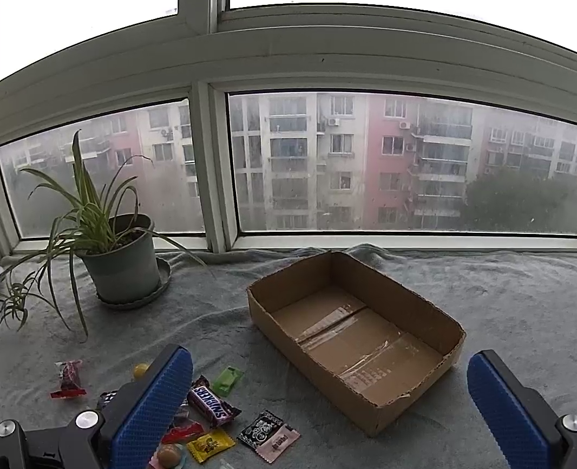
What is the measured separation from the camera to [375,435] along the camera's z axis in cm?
29.8

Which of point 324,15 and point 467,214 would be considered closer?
point 324,15

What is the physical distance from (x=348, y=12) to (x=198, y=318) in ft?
1.762

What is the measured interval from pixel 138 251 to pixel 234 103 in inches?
11.75

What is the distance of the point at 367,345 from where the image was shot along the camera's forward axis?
414mm

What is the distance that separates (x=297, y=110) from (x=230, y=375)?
435mm

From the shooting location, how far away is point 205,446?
290mm

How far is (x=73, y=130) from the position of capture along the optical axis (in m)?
0.591

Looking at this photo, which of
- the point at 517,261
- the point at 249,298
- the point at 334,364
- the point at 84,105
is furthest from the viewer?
the point at 517,261

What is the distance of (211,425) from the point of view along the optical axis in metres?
0.311

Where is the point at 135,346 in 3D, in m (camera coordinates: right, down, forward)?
(-0.230, 0.159, 0.434)

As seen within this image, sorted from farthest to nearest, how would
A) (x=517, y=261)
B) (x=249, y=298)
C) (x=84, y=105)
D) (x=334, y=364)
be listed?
1. (x=517, y=261)
2. (x=84, y=105)
3. (x=249, y=298)
4. (x=334, y=364)

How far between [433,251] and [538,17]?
21.46 inches

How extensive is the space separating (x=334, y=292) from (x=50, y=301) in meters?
0.556

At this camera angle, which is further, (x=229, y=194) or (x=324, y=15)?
(x=229, y=194)

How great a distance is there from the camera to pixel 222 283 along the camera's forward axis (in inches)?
22.32

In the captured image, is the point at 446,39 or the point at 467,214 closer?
the point at 446,39

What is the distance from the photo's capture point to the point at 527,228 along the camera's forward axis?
609mm

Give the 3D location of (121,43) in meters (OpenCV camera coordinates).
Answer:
(-0.299, -0.332, 0.459)

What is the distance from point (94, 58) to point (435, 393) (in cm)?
74.7

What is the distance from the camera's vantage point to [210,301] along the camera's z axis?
526 millimetres

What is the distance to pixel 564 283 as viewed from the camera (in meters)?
0.482

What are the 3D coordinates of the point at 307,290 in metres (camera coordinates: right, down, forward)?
(0.030, 0.086, 0.516)
